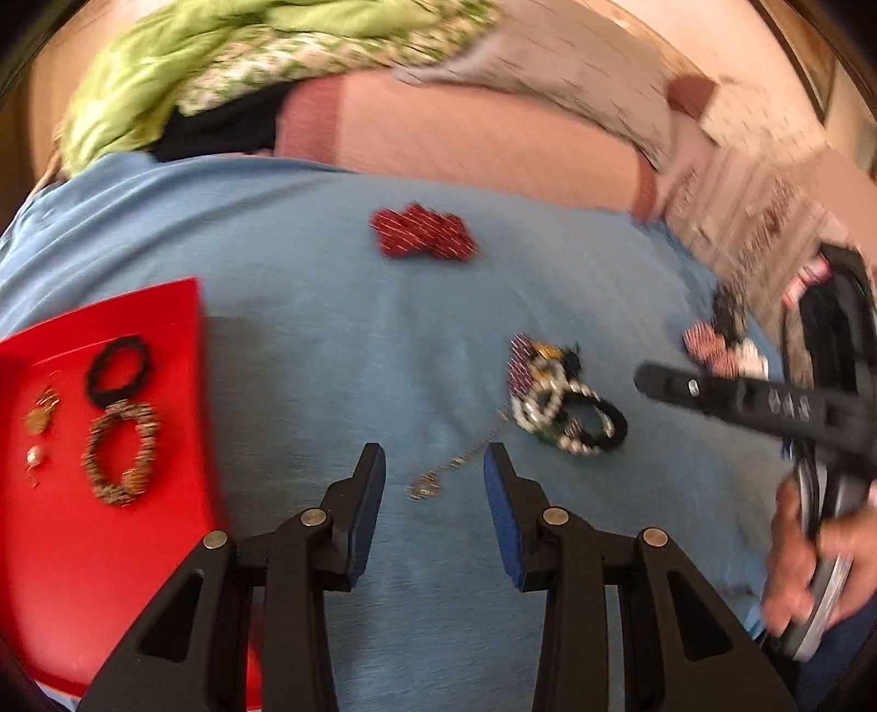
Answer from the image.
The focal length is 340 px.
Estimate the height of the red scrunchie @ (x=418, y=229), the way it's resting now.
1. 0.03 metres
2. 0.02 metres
1
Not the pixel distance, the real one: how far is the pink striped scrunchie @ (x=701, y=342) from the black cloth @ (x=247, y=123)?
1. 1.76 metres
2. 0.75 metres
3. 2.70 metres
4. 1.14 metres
2
